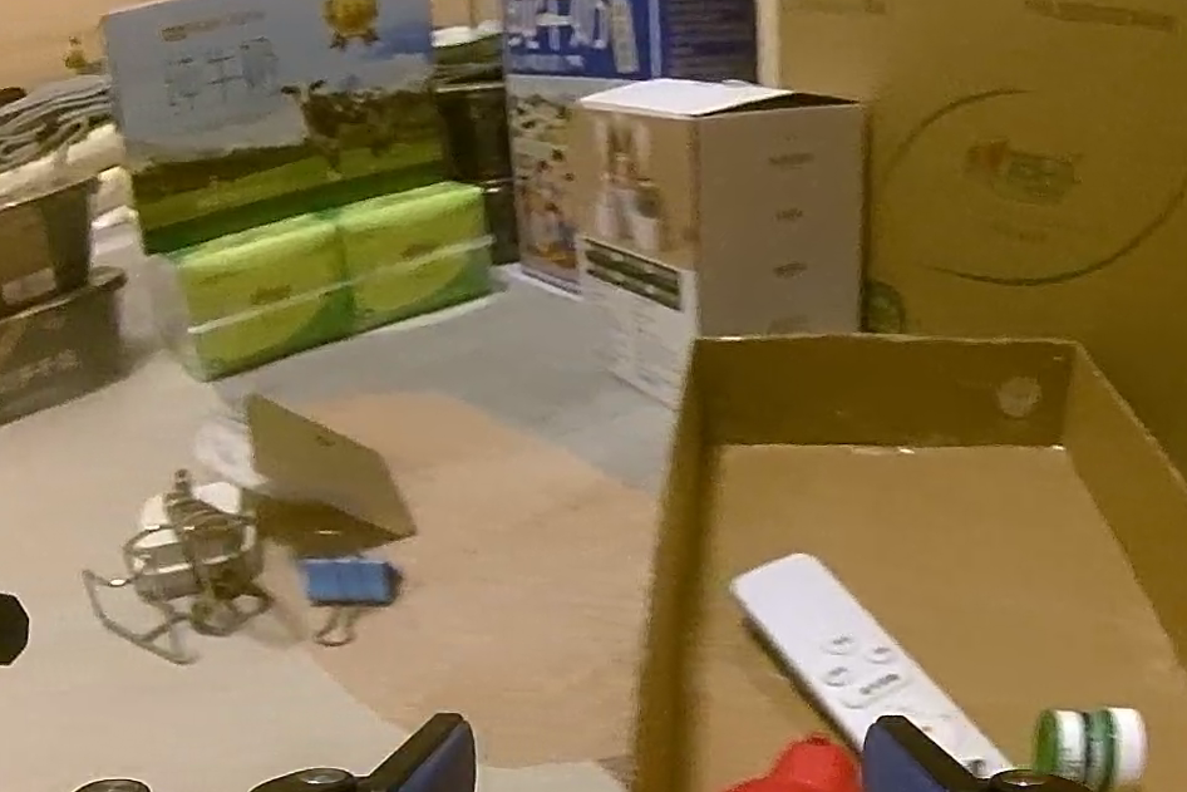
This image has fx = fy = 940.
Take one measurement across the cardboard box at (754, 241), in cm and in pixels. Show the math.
Real size ~ 17.9 cm
Endpoints: (577, 241), (861, 241)
Apparent size = 861 - 577 = 284 px
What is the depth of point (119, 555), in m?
0.45
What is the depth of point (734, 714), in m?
0.34
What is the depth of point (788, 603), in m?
0.36
